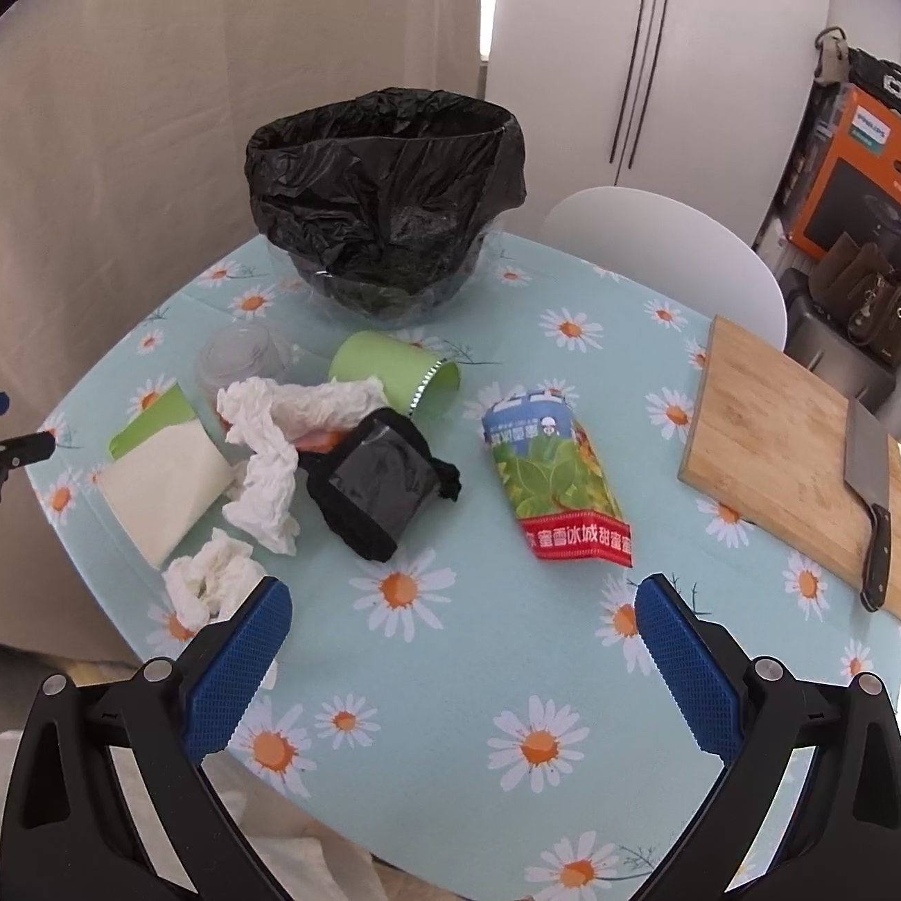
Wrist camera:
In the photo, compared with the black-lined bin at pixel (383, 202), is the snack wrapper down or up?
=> down
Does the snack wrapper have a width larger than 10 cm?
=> no
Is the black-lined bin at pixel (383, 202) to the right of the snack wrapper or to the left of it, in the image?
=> left
